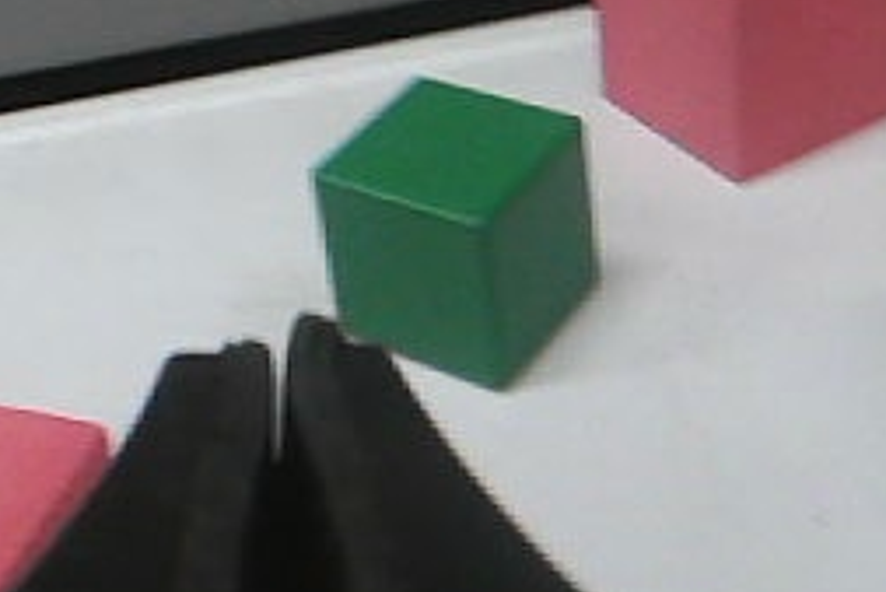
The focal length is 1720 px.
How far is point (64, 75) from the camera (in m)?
0.553
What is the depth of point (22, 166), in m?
0.517
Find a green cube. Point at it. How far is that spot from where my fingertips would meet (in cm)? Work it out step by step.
Where the fingertips would meet: pixel (265, 560), depth: about 11.6 cm
Green cube: pixel (453, 201), depth: about 38.6 cm
Forward = object depth - fingertip depth = 38.6 - 11.6 = 27.0 cm
Right of the fingertips: about 4.1 cm
Down from the fingertips: about -0.3 cm
Straight-line distance = sqrt(forward^2 + right^2 + down^2) = sqrt(27.0^2 + 4.1^2 + (-0.3)^2) = 27.3 cm
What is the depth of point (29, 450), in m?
0.320
